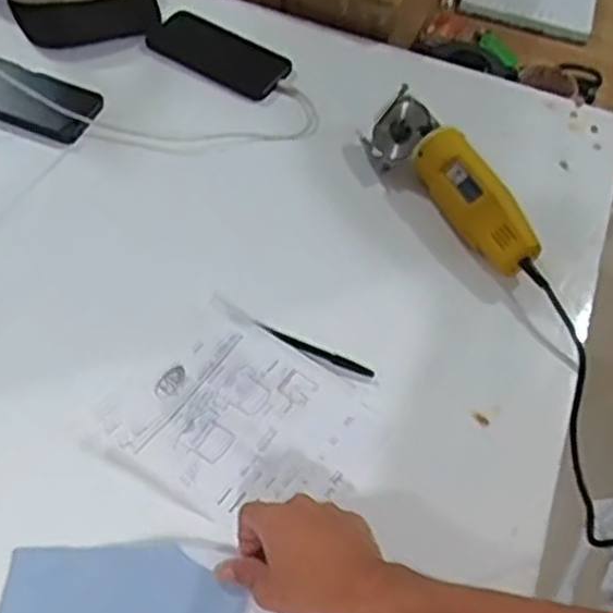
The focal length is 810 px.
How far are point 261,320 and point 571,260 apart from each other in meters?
0.348

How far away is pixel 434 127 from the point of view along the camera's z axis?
0.870 m

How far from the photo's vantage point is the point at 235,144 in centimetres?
88.9

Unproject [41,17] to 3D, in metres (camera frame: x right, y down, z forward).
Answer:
(-0.317, -0.345, 0.995)

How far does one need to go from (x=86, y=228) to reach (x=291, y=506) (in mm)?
389

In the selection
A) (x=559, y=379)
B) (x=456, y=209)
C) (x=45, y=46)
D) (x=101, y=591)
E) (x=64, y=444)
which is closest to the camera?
(x=101, y=591)

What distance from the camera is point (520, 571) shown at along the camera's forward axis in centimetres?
63.3

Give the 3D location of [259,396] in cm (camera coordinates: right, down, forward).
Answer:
(-4.1, 8.0, 71.6)

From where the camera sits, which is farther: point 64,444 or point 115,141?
point 115,141

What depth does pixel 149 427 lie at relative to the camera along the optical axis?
68.6 cm

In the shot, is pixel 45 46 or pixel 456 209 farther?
pixel 45 46

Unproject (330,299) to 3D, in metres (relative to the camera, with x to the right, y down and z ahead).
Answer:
(0.023, -0.006, 0.772)

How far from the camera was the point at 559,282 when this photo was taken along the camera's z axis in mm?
860

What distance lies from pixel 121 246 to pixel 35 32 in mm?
349

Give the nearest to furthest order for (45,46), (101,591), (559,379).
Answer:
(101,591) < (559,379) < (45,46)

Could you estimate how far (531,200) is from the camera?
947 millimetres

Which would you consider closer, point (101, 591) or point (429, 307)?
point (101, 591)

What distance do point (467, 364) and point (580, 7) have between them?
88.2cm

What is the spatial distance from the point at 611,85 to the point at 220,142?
71.0 centimetres

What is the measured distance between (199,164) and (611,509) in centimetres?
109.0

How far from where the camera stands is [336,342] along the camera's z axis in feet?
2.475

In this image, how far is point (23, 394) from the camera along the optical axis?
0.693 metres

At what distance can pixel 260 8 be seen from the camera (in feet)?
3.457
